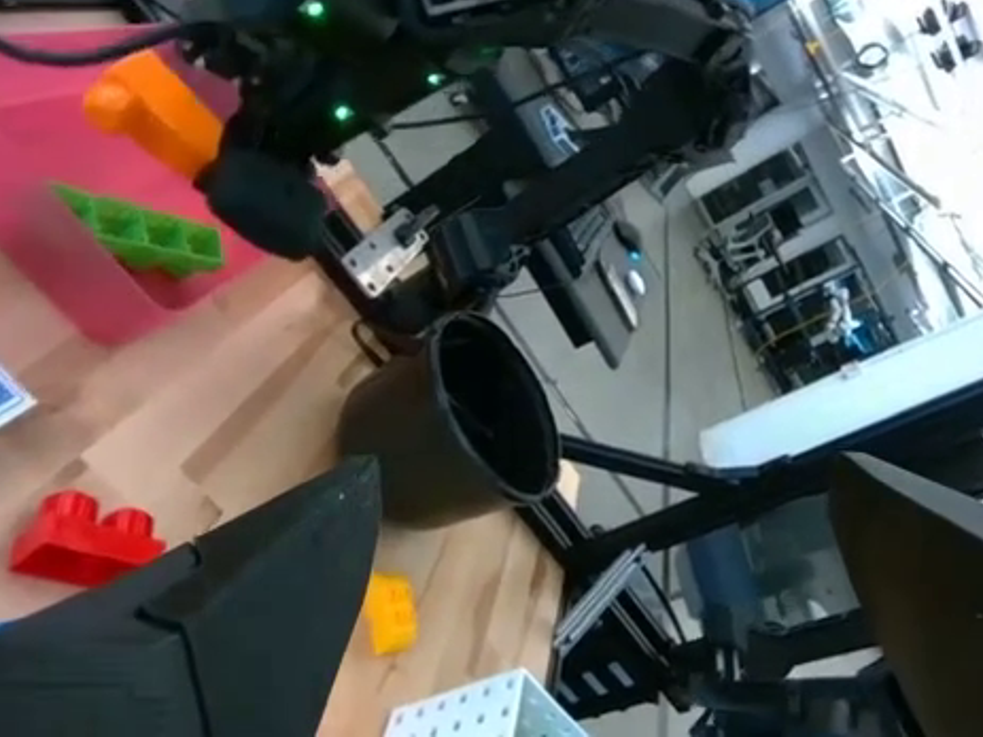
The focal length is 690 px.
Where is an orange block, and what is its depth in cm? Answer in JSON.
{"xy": [145, 107], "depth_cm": 40.6}
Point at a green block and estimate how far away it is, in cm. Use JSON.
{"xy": [153, 241], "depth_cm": 47.8}
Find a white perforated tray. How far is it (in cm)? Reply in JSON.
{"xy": [504, 706], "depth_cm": 44.4}
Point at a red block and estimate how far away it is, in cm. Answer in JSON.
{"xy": [73, 549], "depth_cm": 34.2}
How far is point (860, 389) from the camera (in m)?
4.094
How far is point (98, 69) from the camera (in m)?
0.537
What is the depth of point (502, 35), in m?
0.351
